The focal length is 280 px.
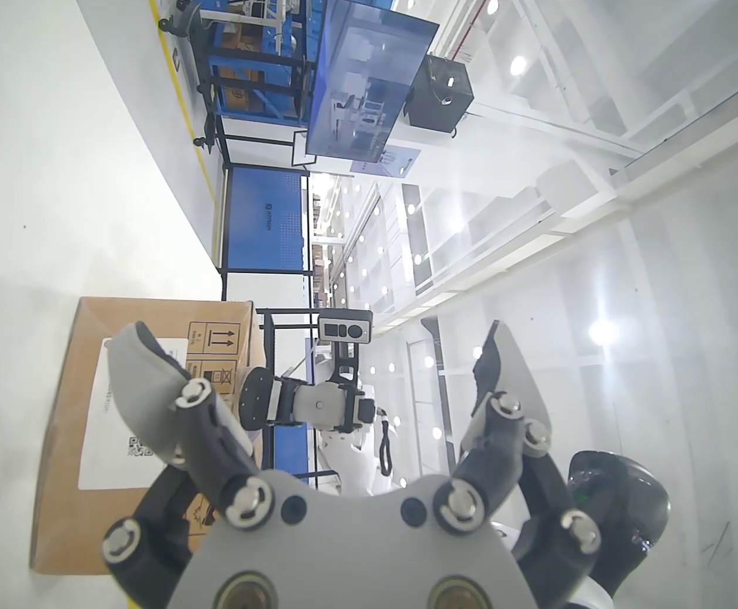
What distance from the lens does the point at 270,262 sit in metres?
3.393

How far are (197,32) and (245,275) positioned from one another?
2181mm

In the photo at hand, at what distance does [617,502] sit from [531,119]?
4.711 metres

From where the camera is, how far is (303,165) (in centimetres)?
330.4

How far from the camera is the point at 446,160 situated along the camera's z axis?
3.770m

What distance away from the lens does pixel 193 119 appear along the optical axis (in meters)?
2.247

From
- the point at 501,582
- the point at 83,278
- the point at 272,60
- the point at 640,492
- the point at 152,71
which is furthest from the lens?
the point at 272,60

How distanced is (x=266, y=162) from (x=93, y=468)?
13.101 ft

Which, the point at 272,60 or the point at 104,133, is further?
the point at 272,60

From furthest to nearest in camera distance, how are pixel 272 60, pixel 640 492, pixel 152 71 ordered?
pixel 272 60 > pixel 152 71 > pixel 640 492

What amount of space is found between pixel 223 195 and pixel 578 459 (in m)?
3.965

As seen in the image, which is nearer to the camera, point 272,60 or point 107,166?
point 107,166

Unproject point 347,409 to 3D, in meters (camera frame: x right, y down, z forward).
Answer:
(-0.022, 0.105, 0.280)

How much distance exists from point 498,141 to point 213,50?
347.1 centimetres

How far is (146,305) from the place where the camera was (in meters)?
0.243

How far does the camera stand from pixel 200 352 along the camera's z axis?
0.240m

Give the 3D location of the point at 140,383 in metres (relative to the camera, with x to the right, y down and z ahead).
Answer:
(-0.066, 0.023, 0.076)

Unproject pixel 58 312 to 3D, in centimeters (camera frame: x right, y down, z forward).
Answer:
(-25.9, 0.6, 20.7)

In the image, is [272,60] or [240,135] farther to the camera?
[240,135]

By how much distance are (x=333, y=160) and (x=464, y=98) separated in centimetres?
163.6

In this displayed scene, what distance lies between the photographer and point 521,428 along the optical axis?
0.250ft

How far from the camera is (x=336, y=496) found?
58mm

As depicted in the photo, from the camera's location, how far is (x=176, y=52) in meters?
1.765
